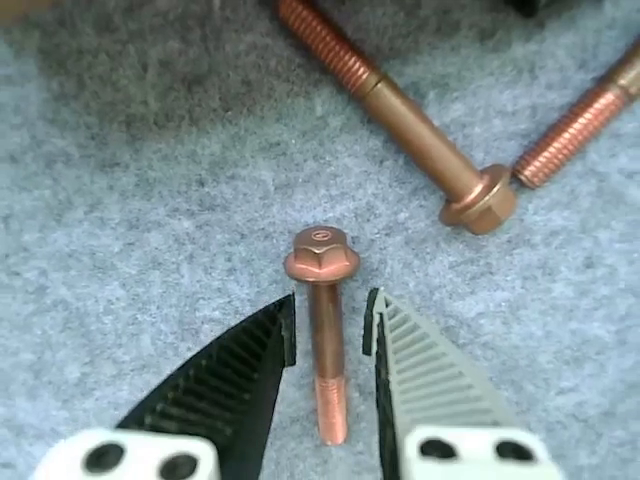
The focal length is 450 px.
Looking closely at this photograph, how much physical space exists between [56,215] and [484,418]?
0.376ft

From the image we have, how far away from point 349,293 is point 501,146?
2.19 inches

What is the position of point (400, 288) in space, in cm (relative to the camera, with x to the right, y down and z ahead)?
(2.5, 1.5, 12.9)

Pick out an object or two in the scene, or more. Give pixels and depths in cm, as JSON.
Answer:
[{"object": "bolt", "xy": [322, 262], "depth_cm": 11.1}]

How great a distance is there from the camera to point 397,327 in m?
0.108

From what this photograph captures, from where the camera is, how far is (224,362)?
9.9 centimetres

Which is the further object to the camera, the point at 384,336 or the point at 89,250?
the point at 89,250

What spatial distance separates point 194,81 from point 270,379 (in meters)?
0.073

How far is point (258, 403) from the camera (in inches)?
3.75

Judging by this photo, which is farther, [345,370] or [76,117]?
[345,370]

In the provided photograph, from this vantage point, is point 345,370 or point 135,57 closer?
point 135,57

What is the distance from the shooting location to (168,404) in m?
0.084

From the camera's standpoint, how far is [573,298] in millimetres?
131

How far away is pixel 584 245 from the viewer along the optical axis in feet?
0.407

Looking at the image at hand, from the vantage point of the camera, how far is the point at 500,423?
7.8 centimetres

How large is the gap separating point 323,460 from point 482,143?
0.115 metres

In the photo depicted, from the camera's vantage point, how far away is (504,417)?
80 millimetres

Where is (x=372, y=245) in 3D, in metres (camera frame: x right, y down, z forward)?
(0.016, 0.003, 0.124)
